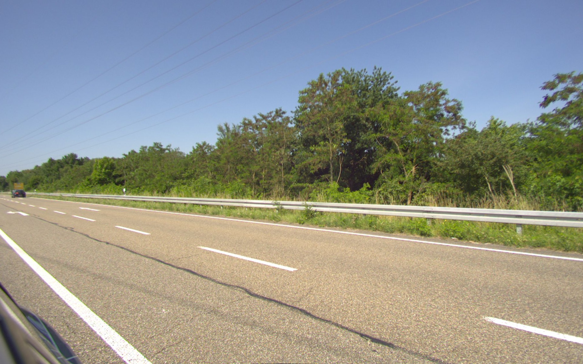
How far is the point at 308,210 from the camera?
10.9m

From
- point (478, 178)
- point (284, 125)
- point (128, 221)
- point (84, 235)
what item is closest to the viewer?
point (84, 235)

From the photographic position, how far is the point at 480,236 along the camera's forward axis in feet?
23.5

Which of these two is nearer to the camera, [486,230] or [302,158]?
[486,230]

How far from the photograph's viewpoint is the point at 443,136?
20275 millimetres

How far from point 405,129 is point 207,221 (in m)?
14.0

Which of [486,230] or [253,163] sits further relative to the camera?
[253,163]

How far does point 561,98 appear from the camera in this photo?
11.7 m

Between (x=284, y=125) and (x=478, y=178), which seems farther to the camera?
(x=284, y=125)

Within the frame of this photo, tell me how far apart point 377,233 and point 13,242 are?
33.1 ft

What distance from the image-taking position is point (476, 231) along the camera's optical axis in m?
7.34

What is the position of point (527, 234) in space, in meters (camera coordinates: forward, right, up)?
(6.75, 5.37, -1.17)

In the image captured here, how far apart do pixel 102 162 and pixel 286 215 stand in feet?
157

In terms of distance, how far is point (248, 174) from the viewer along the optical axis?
29223mm

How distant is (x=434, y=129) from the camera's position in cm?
2013

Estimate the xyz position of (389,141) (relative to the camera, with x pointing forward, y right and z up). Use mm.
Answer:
(21982, 7412, 2769)

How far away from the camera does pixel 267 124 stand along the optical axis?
1040 inches

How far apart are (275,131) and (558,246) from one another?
19132mm

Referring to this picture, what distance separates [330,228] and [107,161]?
50.8m

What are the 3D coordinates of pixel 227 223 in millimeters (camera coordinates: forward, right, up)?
(11681, -2284, -1598)

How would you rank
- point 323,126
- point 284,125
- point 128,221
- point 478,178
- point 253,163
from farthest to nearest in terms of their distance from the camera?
point 253,163 → point 284,125 → point 323,126 → point 478,178 → point 128,221

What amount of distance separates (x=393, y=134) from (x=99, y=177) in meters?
45.8

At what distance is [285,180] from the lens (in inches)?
1032
